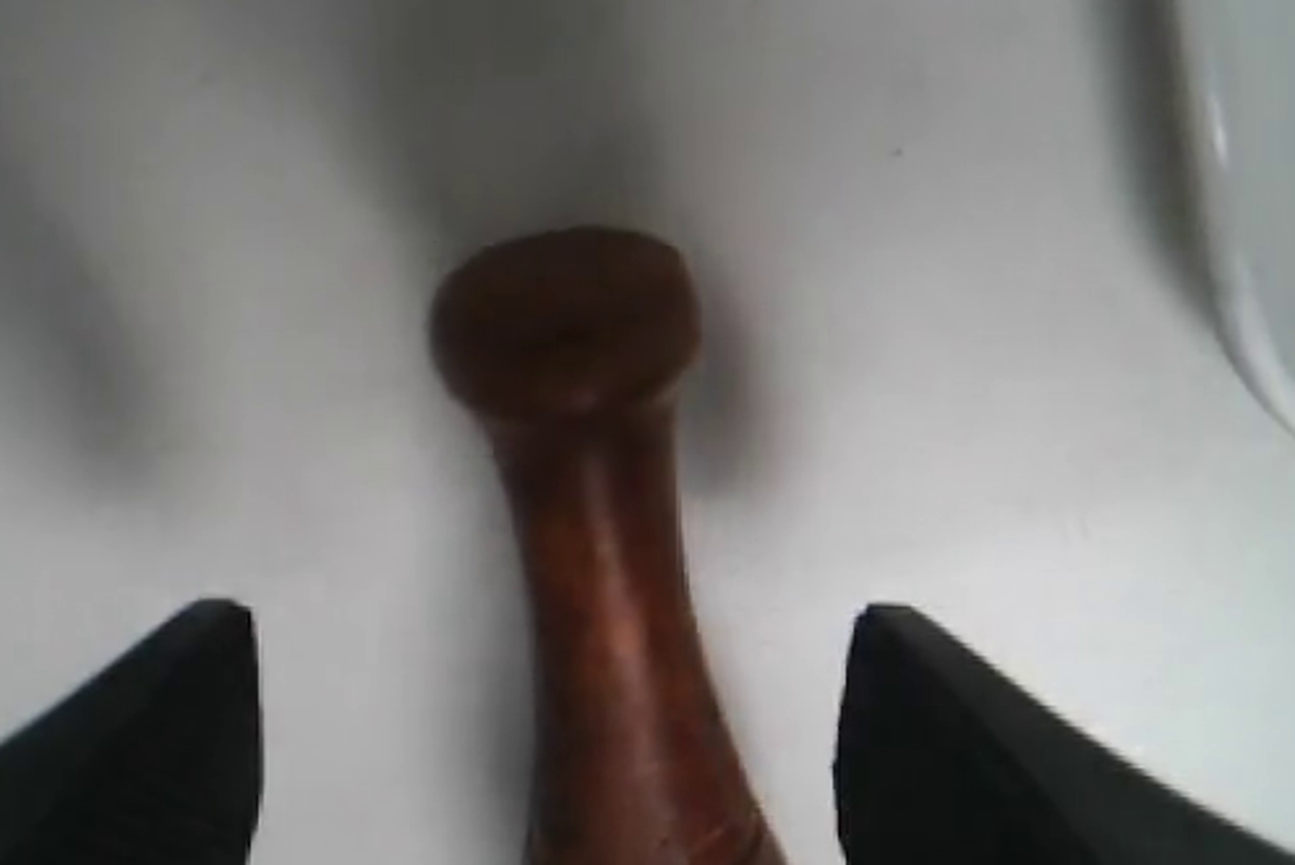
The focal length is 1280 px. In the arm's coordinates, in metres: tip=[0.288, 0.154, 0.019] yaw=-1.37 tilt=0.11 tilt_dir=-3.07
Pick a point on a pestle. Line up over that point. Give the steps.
Pestle: pixel (614, 691)
Where the gripper would land: (548, 722)
Error right in the picture ≈ 0.006 m
Error up in the picture ≈ 0.005 m
Picture right, in the arm's axes = (cos(yaw), sin(yaw)) = (cos(-1.37), sin(-1.37)) = (0.199, -0.980)
Picture up, in the arm's axes = (-sin(yaw), cos(yaw)) = (0.980, 0.199)
Move = error right × picture right + error up × picture up = 0.006 × (0.199, -0.980) + 0.005 × (0.980, 0.199) = (0.006, -0.005) m
Goal = tip + move = (0.288, 0.154) + (0.006, -0.005) = (0.294, 0.149) m
Length of the move = √(0.006² + (-0.005)²) = 0.008 m
Already lined up (within 0.02 m)? 0.008 < 0.02, so yes
